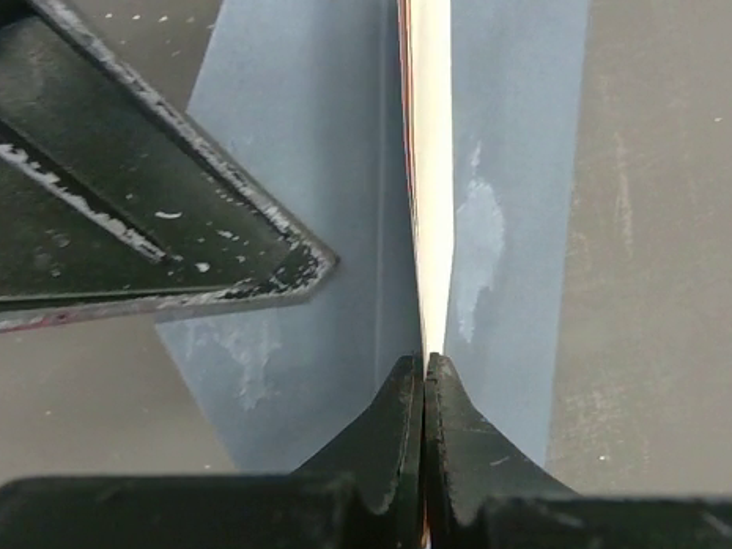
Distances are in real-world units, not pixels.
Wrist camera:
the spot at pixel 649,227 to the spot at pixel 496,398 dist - 9 cm
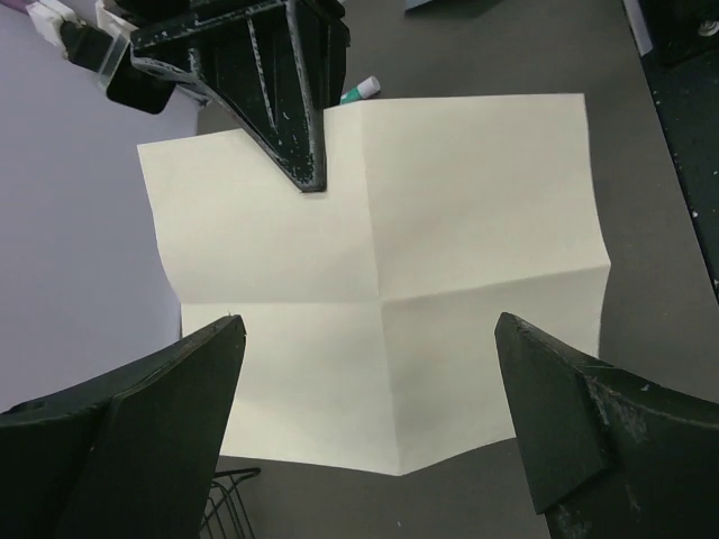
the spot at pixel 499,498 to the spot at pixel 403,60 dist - 50 cm
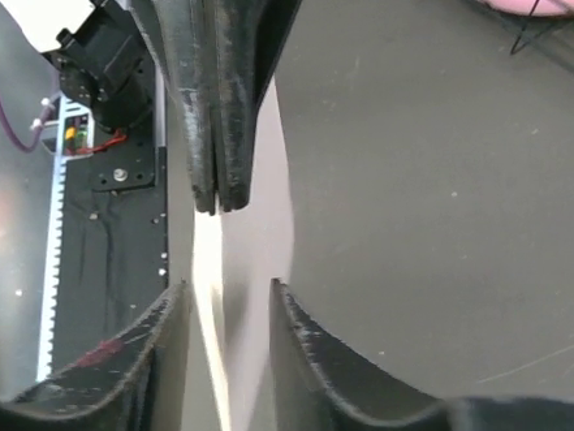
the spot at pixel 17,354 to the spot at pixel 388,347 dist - 35 cm
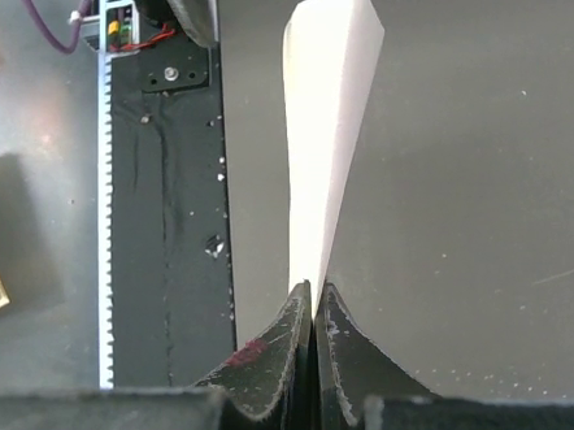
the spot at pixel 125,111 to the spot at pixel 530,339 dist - 44 cm
